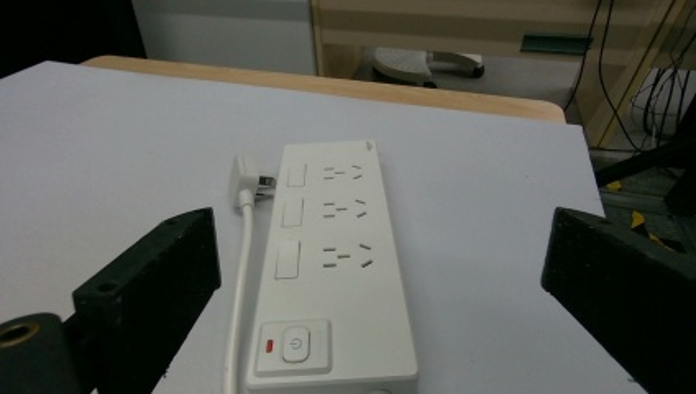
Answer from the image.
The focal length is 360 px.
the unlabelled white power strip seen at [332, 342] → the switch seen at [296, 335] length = 1.9 centimetres
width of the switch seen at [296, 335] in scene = 1.3 centimetres
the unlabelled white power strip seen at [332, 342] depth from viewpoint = 18.4 centimetres
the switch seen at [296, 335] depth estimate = 18.4 centimetres
